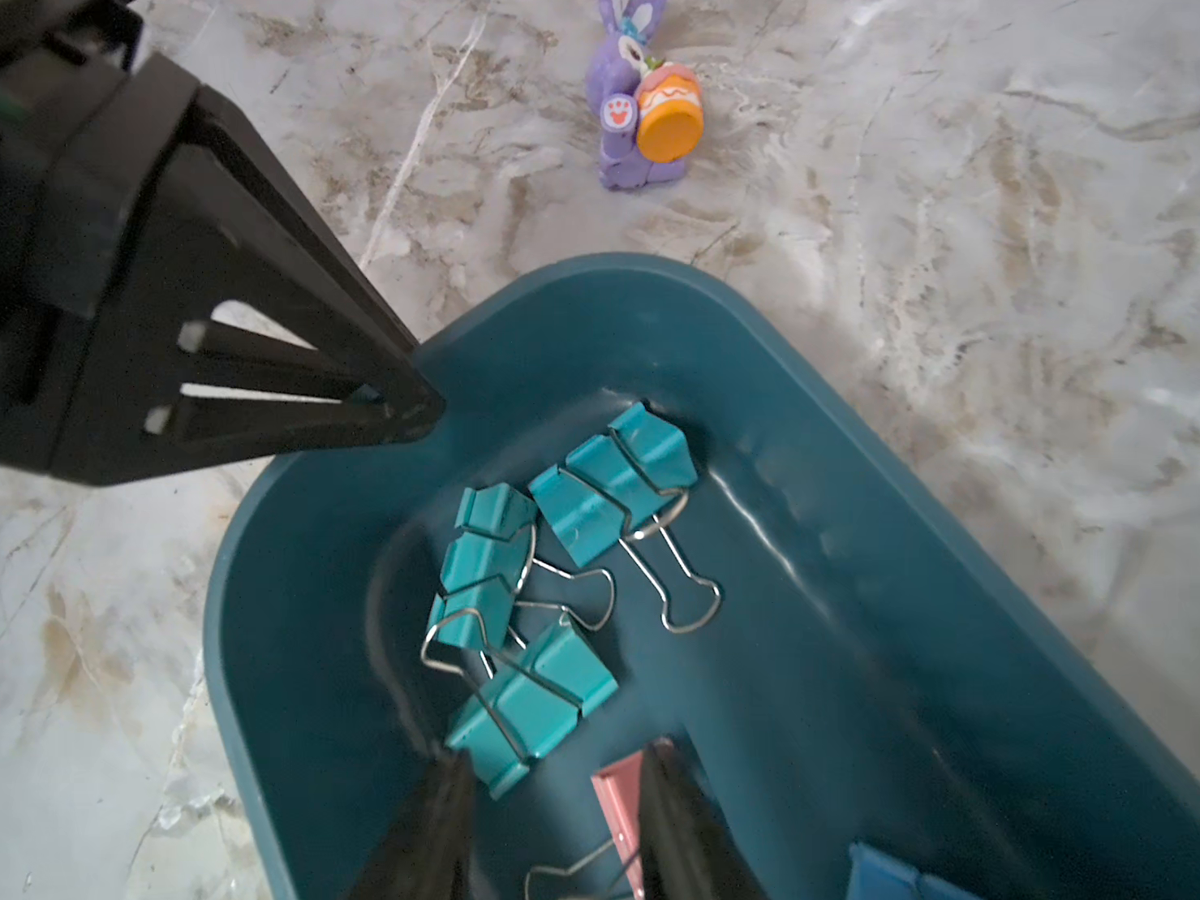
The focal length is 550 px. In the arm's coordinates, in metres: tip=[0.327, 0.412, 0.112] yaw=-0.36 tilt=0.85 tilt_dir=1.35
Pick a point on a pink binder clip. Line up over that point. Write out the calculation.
Pink binder clip: pixel (618, 788)
Spot straight below the gripper: (601, 736)
Gap right in the picture: about 0.006 m
Gap up in the picture: about -0.012 m
Picture right, in the arm's axes = (cos(yaw), sin(yaw)) = (cos(-0.36), sin(-0.36)) = (0.936, -0.352)
Picture up, in the arm's axes = (-sin(yaw), cos(yaw)) = (0.352, 0.936)
Move = gap right * picture right + gap up * picture up = 0.006 * (0.936, -0.352) + (-0.012) * (0.352, 0.936) = (0.001, -0.013) m
Target = tip + move = (0.327, 0.412) + (0.001, -0.013) = (0.328, 0.399) m
Distance to move = sqrt(0.001^2 + (-0.013)^2) = 0.013 m
Lined up already (within 0.02 m)? 0.013 < 0.02, so yes
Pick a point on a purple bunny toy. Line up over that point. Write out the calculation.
Purple bunny toy: pixel (638, 113)
Spot straight below the gripper: (601, 736)
Gap right in the picture: about 0.023 m
Gap up in the picture: about 0.204 m
Picture right, in the arm's axes = (cos(yaw), sin(yaw)) = (cos(-0.36), sin(-0.36)) = (0.936, -0.352)
Picture up, in the arm's axes = (-sin(yaw), cos(yaw)) = (0.352, 0.936)
Move = gap right * picture right + gap up * picture up = 0.023 * (0.936, -0.352) + 0.204 * (0.352, 0.936) = (0.093, 0.183) m
Target = tip + move = (0.327, 0.412) + (0.093, 0.183) = (0.420, 0.595) m
Distance to move = sqrt(0.093^2 + 0.183^2) = 0.205 m
Lined up already (within 0.02 m)? 0.205 >= 0.02, so no
